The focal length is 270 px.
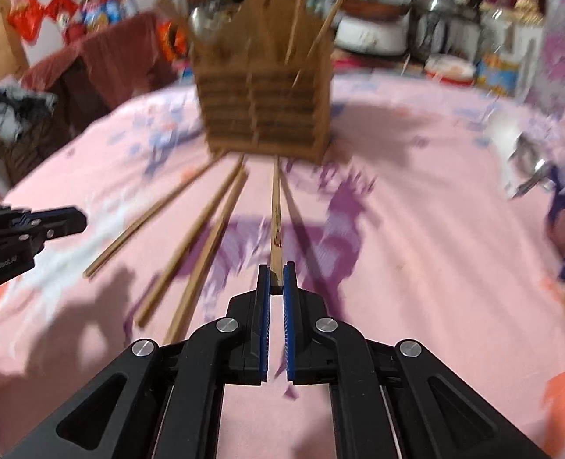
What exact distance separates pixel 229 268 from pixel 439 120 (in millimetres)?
374

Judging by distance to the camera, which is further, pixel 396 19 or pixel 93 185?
pixel 396 19

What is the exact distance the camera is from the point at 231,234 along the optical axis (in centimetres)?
21.9

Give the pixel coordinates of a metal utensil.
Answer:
(533, 173)

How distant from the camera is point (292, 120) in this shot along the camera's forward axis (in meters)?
0.258

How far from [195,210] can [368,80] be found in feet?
1.422

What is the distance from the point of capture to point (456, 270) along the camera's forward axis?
168mm

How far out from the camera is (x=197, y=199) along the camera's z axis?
0.840ft

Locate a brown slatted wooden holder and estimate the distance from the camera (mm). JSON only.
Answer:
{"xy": [264, 108], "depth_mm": 257}

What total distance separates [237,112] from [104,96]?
5.332 ft

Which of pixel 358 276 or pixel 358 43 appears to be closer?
pixel 358 276

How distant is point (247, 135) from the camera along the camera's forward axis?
0.939 feet

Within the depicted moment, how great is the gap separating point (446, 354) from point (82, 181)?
44.5 centimetres

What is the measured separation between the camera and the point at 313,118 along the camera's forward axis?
24.8 cm

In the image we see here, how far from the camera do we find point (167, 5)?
18.0 cm

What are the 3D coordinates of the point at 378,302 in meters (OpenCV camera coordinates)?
(0.062, 0.048, 0.163)

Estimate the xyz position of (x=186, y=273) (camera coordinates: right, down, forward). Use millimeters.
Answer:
(-72, 34, 194)

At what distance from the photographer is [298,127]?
261 mm

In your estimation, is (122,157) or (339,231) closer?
(339,231)
